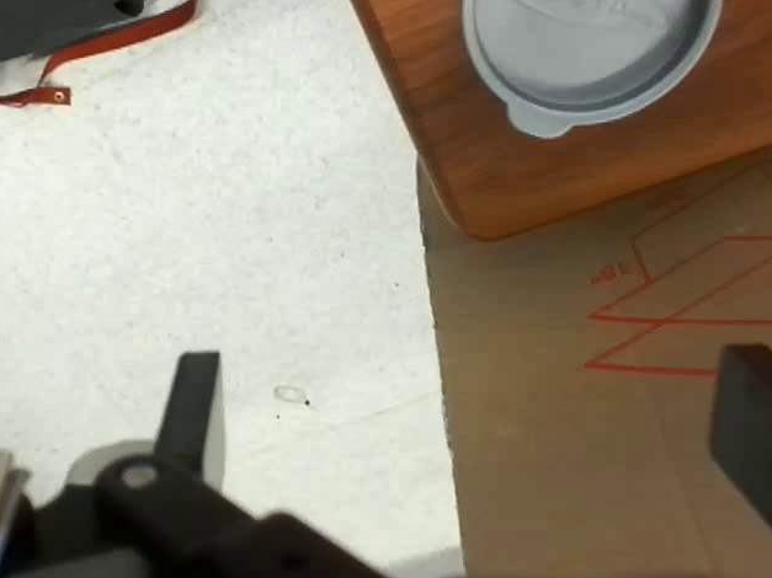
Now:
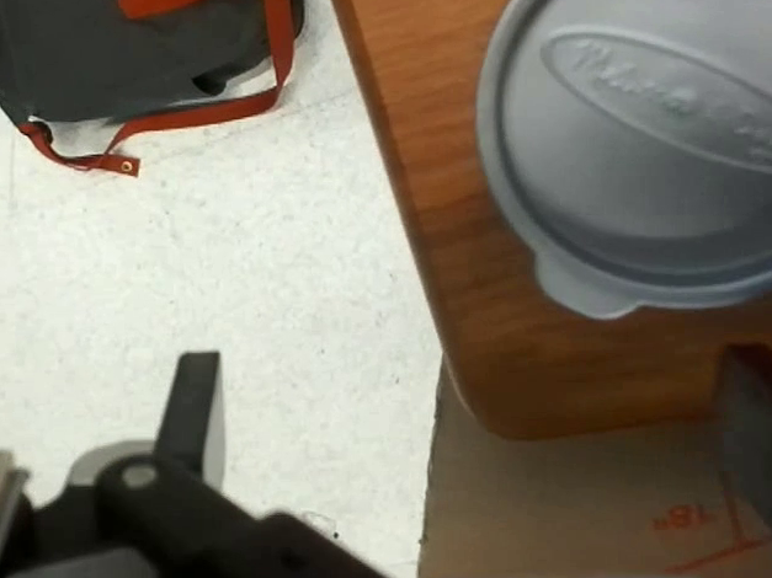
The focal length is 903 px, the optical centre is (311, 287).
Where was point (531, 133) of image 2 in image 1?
[492, 29]
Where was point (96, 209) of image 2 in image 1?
[36, 142]
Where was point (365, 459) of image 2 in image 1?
[323, 330]
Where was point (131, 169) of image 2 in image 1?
[63, 98]
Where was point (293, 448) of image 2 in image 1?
[257, 332]
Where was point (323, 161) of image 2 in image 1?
[244, 64]
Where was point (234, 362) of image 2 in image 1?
[191, 263]
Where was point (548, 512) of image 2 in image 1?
[522, 282]
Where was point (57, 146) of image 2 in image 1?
out of view
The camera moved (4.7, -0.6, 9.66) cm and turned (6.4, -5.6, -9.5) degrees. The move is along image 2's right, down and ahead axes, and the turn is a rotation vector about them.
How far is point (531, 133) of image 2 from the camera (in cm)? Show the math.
Same point in image 1: (492, 29)
Lens distortion: small
Without the rotation = (492, 29) rotated by (-6.4, 5.6, 9.5) degrees = (613, 170)
Parallax in x = 613 - 531 = 82 px
Pixels from centre = 613 - 311 = 302 px
Depth = (focal length * move right - pixels from centre * move ahead) / parallax = (903 * 4.7 - 302 * 9.66) / 82 = (4244.1 - 2917.32) / 82 = 1326.78 / 82 = 16.2 cm
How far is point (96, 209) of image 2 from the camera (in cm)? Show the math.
Same point in image 1: (36, 142)
Lens distortion: small
Without the rotation = (36, 142) rotated by (-6.4, 5.6, 9.5) degrees = (151, 211)
Parallax in x = 151 - 96 = 55 px
Pixels from centre = 151 - 311 = -160 px
Depth = (focal length * move right - pixels from centre * move ahead) / parallax = (903 * 4.7 - (-160) * 9.66) / 55 = (4244.1 - (-1545.6)) / 55 = 5789.7 / 55 = 105.3 cm
